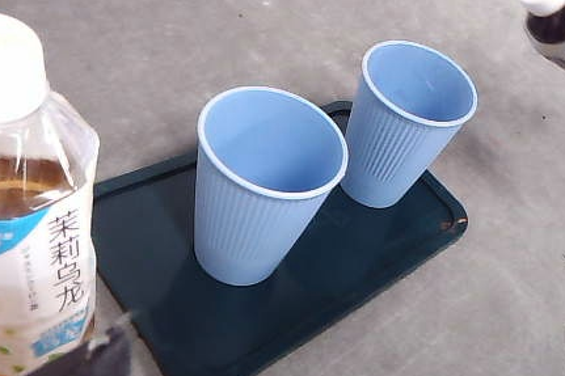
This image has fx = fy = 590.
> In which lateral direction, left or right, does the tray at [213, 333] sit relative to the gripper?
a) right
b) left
b)
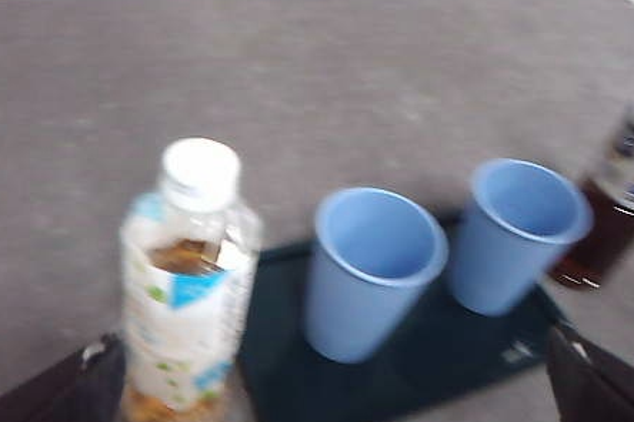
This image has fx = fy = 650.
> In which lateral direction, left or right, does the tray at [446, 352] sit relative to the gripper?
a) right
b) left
a)
